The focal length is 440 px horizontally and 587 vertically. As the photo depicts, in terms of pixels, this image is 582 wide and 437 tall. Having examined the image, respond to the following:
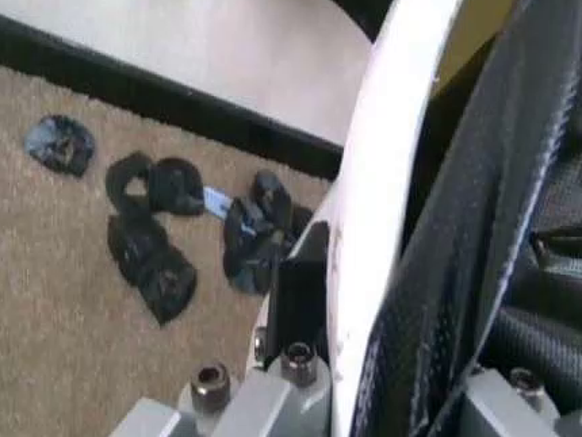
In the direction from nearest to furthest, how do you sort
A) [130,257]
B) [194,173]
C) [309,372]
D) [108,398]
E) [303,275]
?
[309,372] < [303,275] < [108,398] < [130,257] < [194,173]

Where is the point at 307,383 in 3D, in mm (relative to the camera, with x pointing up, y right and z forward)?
(-25, 4, 86)

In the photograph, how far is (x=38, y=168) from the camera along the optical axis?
449 millimetres

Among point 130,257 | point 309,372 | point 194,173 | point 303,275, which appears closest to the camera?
point 309,372

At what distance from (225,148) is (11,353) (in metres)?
0.291

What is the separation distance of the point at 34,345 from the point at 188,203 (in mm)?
193

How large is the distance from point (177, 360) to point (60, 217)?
0.522 feet

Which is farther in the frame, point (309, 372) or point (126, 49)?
point (126, 49)

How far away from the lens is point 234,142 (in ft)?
1.863

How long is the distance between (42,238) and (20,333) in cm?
7.3

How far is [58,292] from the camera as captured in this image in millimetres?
417

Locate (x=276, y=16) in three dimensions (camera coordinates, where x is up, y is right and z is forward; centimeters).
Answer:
(15.1, -1.3, 45.0)

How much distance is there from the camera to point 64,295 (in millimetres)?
418

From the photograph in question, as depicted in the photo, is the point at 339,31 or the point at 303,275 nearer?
the point at 303,275

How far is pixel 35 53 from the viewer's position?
0.439m

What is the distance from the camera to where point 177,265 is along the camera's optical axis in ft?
1.578

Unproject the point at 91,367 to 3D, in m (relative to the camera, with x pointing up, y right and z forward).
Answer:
(-0.104, -0.185, 0.406)

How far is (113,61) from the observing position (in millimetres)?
460

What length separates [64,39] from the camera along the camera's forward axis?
43.1cm

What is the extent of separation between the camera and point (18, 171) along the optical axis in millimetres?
439

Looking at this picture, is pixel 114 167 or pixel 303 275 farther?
pixel 114 167

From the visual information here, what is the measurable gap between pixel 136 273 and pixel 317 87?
0.834ft

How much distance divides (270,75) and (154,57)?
12.3cm
